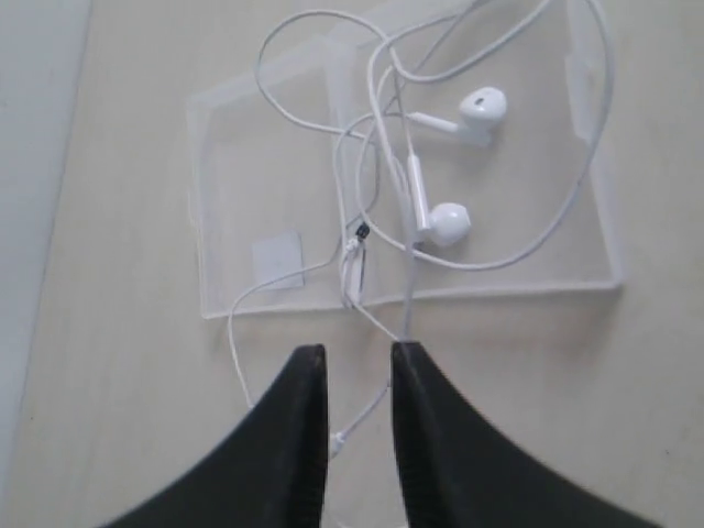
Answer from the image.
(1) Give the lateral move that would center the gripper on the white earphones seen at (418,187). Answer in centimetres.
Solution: 2.5 centimetres to the right to line up with the white earphones seen at (418,187).
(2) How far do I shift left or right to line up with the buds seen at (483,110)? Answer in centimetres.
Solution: 4.8 centimetres to the right, more or less.
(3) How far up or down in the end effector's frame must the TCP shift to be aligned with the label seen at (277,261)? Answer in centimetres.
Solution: The TCP, moving up or down in the end effector's frame to center on the label seen at (277,261), needs to go 2.9 centimetres down.
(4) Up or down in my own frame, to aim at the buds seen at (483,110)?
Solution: Shift up, then it points at the buds seen at (483,110).
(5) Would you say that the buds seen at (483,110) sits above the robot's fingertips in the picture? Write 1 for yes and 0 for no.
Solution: 1.
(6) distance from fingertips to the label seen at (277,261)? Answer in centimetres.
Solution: approx 14.5 centimetres
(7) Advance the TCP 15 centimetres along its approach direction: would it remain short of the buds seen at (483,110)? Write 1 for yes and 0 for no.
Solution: 0
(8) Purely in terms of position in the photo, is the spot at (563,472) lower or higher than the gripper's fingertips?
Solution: In the photo, the spot at (563,472) appears lower than the gripper's fingertips.
